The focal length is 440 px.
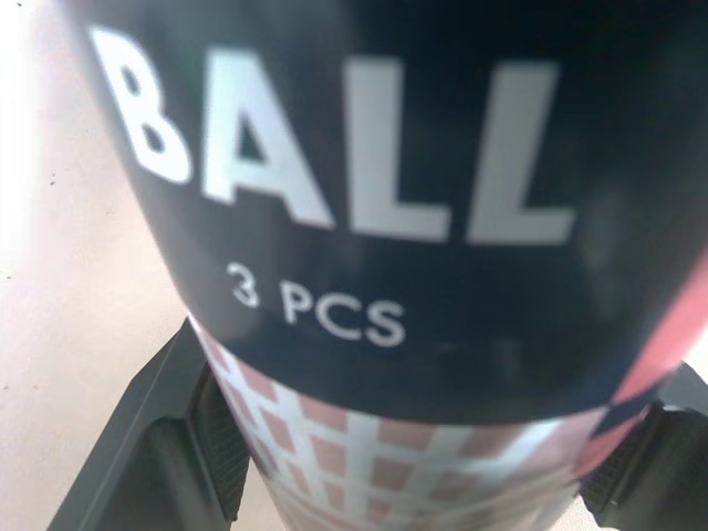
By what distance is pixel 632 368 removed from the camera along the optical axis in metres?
0.066

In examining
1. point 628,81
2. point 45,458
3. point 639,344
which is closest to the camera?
point 628,81

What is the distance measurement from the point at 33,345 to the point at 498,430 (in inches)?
4.50

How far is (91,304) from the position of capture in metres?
0.116

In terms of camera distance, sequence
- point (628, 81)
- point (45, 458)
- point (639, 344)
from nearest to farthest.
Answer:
1. point (628, 81)
2. point (639, 344)
3. point (45, 458)

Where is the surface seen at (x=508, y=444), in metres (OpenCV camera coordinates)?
(0.024, 0.029, 0.069)

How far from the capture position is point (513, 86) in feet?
0.145

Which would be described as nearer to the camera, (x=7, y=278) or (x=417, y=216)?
(x=417, y=216)

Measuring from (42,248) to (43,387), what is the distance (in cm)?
3.9

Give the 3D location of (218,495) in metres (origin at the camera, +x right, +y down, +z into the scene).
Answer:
(-0.022, 0.038, 0.070)

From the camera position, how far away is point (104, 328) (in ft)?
0.372

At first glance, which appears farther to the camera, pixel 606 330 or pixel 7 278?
pixel 7 278

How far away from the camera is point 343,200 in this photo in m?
0.053

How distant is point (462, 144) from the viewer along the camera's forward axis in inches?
1.86

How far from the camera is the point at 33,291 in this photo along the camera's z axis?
0.377 ft

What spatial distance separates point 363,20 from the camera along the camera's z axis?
0.043m

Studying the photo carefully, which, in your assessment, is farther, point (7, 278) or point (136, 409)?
point (7, 278)

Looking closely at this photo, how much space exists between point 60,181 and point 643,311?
0.147 meters

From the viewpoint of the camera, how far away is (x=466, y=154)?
48 mm

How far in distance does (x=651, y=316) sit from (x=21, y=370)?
0.137 m

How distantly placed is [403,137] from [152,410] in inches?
1.99

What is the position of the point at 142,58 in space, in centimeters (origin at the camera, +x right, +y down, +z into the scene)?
(-2.7, -2.6, 5.4)
